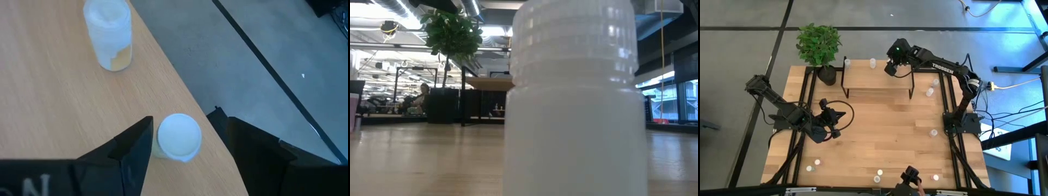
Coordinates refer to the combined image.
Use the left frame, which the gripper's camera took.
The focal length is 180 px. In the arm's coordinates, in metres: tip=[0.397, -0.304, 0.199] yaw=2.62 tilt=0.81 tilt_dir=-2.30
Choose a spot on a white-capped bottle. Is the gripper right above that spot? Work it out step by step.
White-capped bottle: pixel (178, 136)
Where the gripper would land: (191, 126)
Offset right in the picture: about -0.010 m
Offset up in the picture: about -0.007 m
Picture right, in the arm's axes = (cos(yaw), sin(yaw)) = (cos(2.62), sin(2.62)) = (-0.867, 0.498)
Picture up, in the arm's axes = (-sin(yaw), cos(yaw)) = (-0.498, -0.867)
Move = offset right * picture right + offset up * picture up = -0.010 * (-0.867, 0.498) + (-0.007) * (-0.498, -0.867) = (0.012, 0.001) m
New position = tip + move = (0.397, -0.304) + (0.012, 0.001) = (0.409, -0.303) m
Length of the move = sqrt(0.012^2 + 0.001^2) = 0.012 m
Lined up (within 0.02 m)? 0.012 < 0.02, so yes
